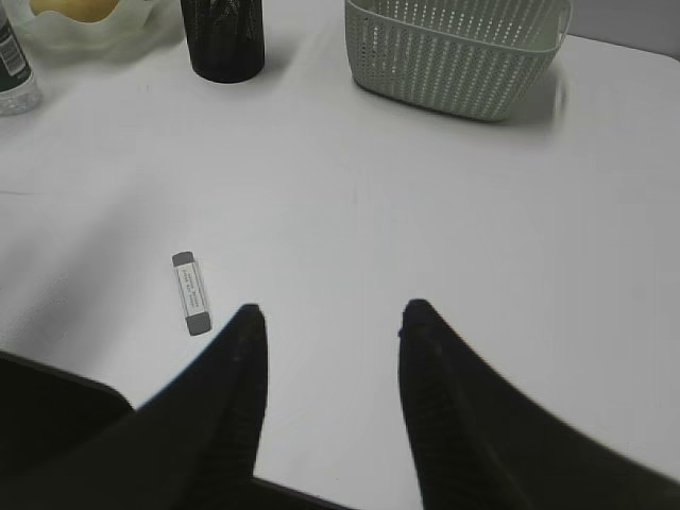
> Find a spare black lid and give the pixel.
I don't see any spare black lid in this image.
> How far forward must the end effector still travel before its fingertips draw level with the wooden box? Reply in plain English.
There isn't a wooden box in this view.
> how much further forward from the gripper tips to the eraser
Reply in plain English.
0.219 meters more.
